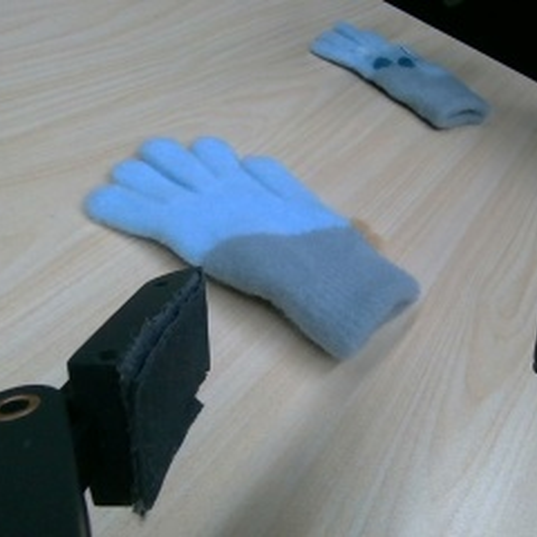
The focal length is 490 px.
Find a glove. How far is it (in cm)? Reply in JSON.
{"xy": [220, 206], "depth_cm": 20.1}
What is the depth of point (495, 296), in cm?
22.7
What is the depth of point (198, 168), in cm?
21.7
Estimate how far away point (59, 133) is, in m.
0.219
